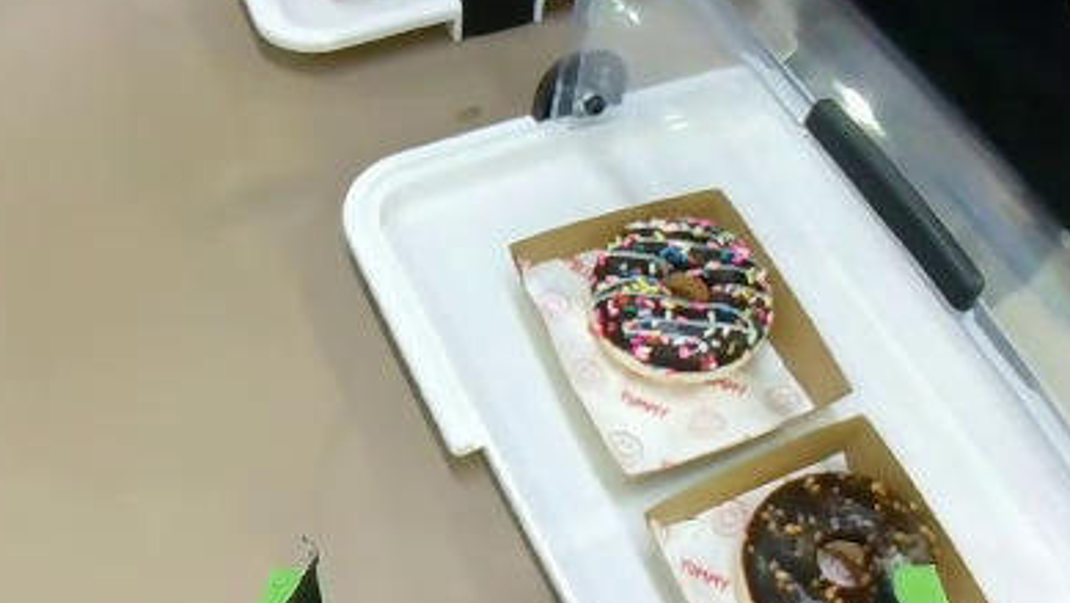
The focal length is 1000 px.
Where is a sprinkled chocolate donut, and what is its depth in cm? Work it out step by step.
Location: (678, 290)
Edge pixels: (592, 300), (771, 300)
Size in the image = 771 - 592 = 179 px
Physical size ≈ 9.1 cm
Depth = focal length * physical size / size in the image = 1000 * 9.1 / 179 = 50.8 cm
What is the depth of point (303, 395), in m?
0.483
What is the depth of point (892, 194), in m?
0.329
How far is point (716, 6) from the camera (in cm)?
40.4
